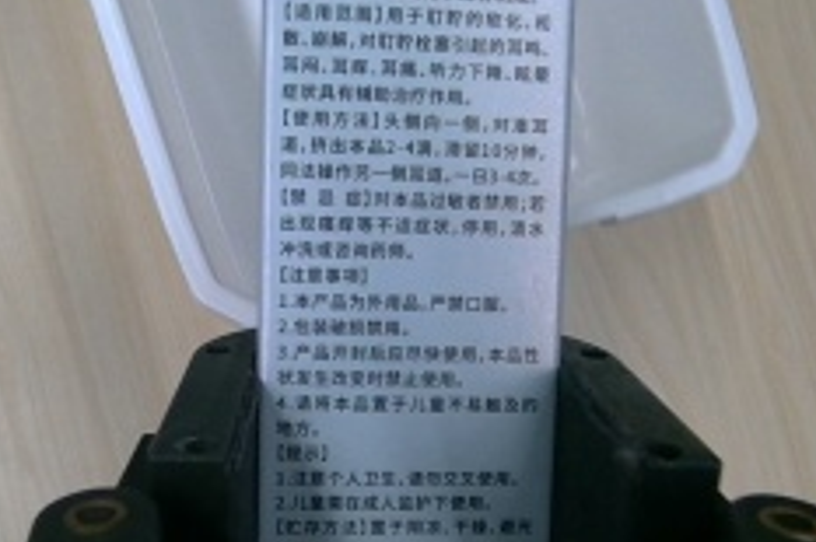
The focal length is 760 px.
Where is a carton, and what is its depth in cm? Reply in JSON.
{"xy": [404, 246], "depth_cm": 9.0}
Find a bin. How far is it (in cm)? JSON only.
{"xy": [141, 71], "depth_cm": 20.8}
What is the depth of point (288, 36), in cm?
8.8
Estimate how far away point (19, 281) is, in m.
0.330
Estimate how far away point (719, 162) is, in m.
0.226
